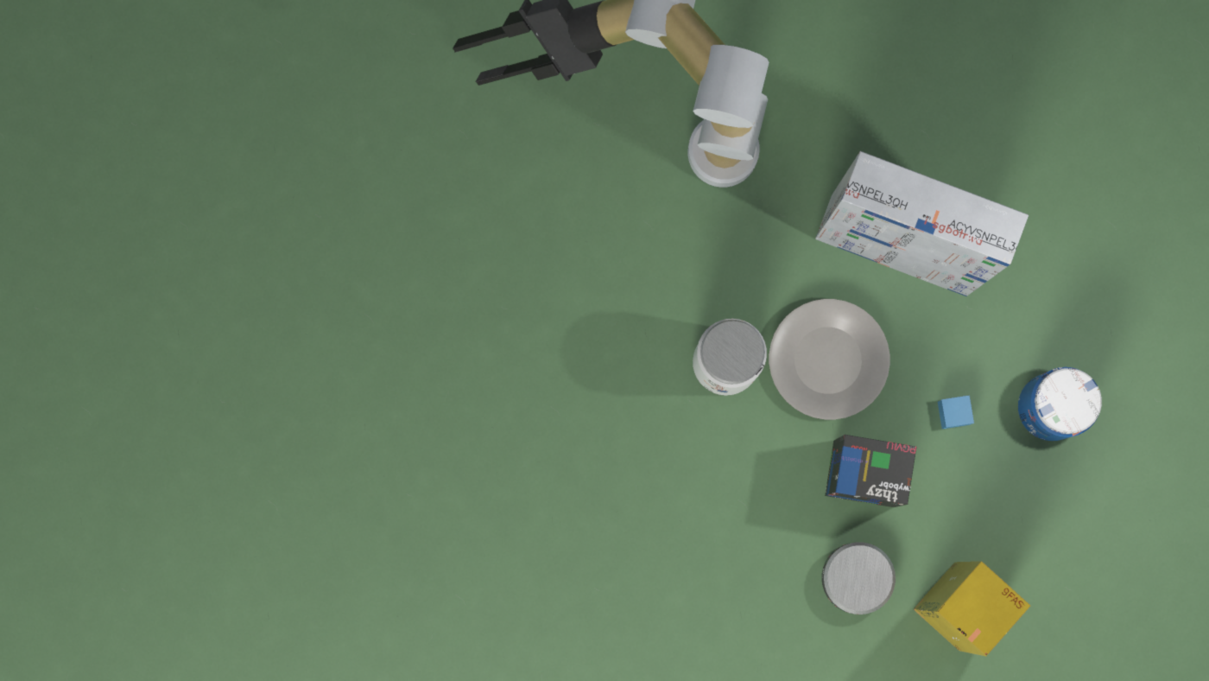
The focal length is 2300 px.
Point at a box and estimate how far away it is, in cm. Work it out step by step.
Position in the image: (920, 225)
Edge pixels: (833, 193), (1011, 260)
Apparent span = √((1011 - 833)² + (260 - 193)²) = 190 px
True span ≈ 21.3 cm
Distance from the camera = focal length · true span / apparent span = 2300 · 21.3 / 190 = 257.8 cm
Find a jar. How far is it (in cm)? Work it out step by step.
Position in the image: (1060, 404)
Edge pixels: (1020, 420), (1098, 388)
Apparent span = √((1098 - 1020)² + (420 - 388)²) = 84 px
True span ≈ 10.4 cm
Distance from the camera = focal length · true span / apparent span = 2300 · 10.4 / 84 = 284.8 cm
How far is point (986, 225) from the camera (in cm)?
249.9
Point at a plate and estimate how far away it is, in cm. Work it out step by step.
Position in the image: (829, 359)
Edge pixels: (769, 359), (889, 359)
Apparent span = 889 - 769 = 120 px
True span ≈ 14.3 cm
Distance from the camera = focal length · true span / apparent span = 2300 · 14.3 / 120 = 274.1 cm
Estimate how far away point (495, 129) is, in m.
2.803
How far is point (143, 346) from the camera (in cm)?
277.3
